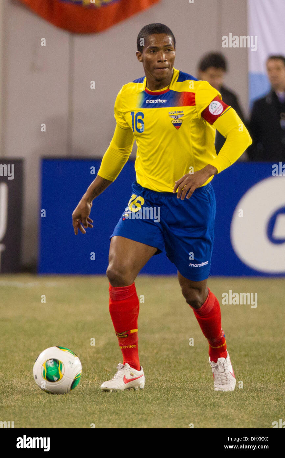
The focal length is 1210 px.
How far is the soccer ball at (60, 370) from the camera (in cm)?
619.1
